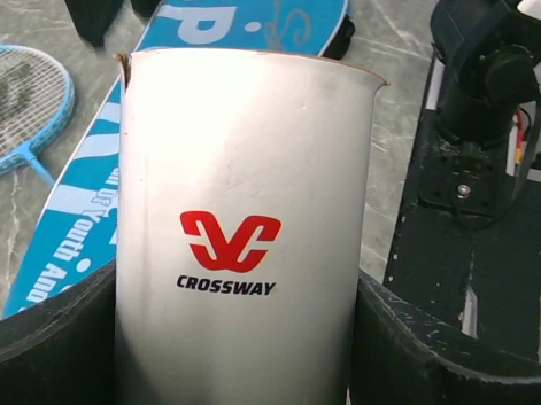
Distance of point (x=504, y=85) from the lens? Measure in cm.
roughly 33.3 centimeters
Distance of point (x=406, y=143) from the lens? Measure in cm.
roughly 44.7 centimeters
Distance of point (x=500, y=143) from the lens? Measure in cm.
roughly 41.8 centimeters
Distance of point (x=68, y=36) from the lens? Measure in cm.
roughly 60.2 centimeters
Distance of point (x=439, y=177) from the lens? Measure in cm.
roughly 41.0 centimeters
Distance of point (x=239, y=104) from the lens? Measure in cm.
roughly 8.5 centimeters
